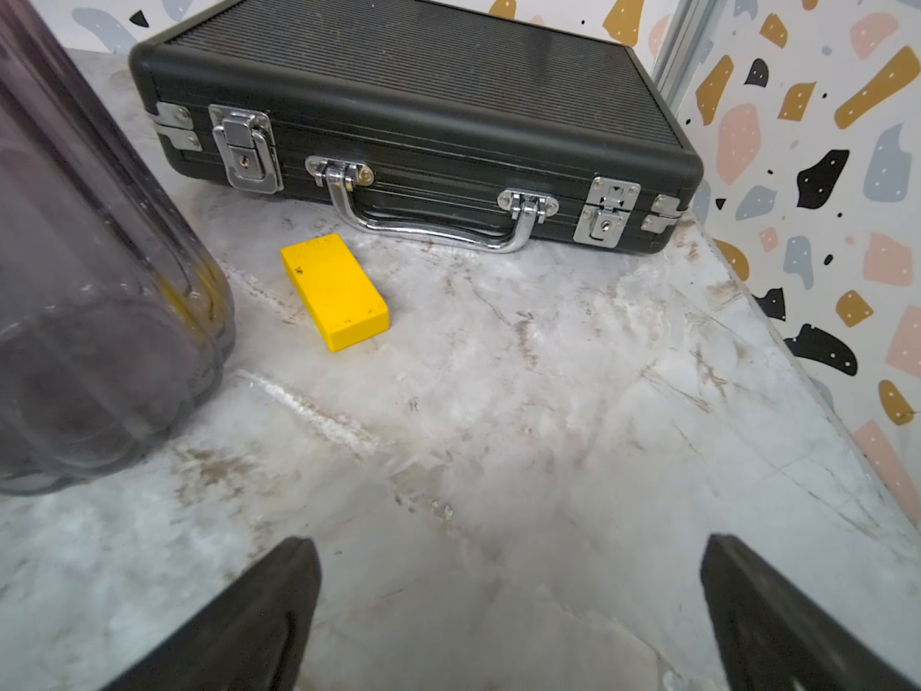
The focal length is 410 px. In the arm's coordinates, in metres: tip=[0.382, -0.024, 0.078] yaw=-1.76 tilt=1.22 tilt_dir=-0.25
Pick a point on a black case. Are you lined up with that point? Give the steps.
Black case: pixel (418, 105)
Spot straight below the gripper: (482, 615)
Error right in the image: about -0.053 m
Error up in the image: about 0.188 m
Image right, in the arm's axes = (cos(yaw), sin(yaw)) = (cos(-1.76), sin(-1.76)) = (-0.188, -0.982)
Image up, in the arm's axes = (-sin(yaw), cos(yaw)) = (0.982, -0.188)
Move = error right * image right + error up * image up = -0.053 * (-0.188, -0.982) + 0.188 * (0.982, -0.188) = (0.195, 0.017) m
Goal = tip + move = (0.382, -0.024) + (0.195, 0.017) = (0.577, -0.007) m
Distance to move = sqrt(0.195^2 + 0.017^2) = 0.196 m
Lined up (within 0.02 m)? 0.196 >= 0.02, so no
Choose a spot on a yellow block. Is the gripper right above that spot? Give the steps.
Yellow block: pixel (334, 292)
Spot straight below the gripper: (482, 615)
Error right in the image: about -0.080 m
Error up in the image: about 0.114 m
Image right, in the arm's axes = (cos(yaw), sin(yaw)) = (cos(-1.76), sin(-1.76)) = (-0.188, -0.982)
Image up, in the arm's axes = (-sin(yaw), cos(yaw)) = (0.982, -0.188)
Move = error right * image right + error up * image up = -0.080 * (-0.188, -0.982) + 0.114 * (0.982, -0.188) = (0.127, 0.057) m
Goal = tip + move = (0.382, -0.024) + (0.127, 0.057) = (0.509, 0.033) m
Distance to move = sqrt(0.127^2 + 0.057^2) = 0.139 m
Lined up (within 0.02 m)? 0.139 >= 0.02, so no
